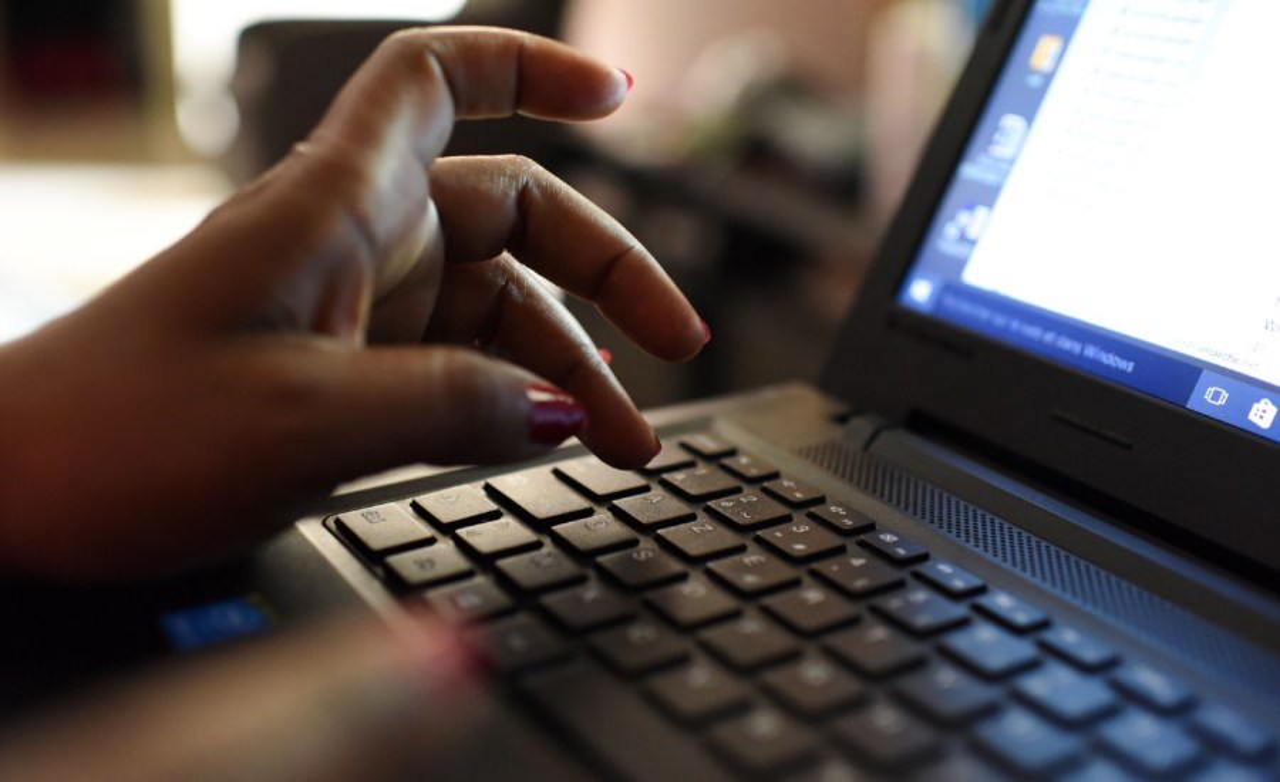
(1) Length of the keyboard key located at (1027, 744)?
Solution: 1.5 cm
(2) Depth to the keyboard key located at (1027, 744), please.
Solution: 25.7 cm
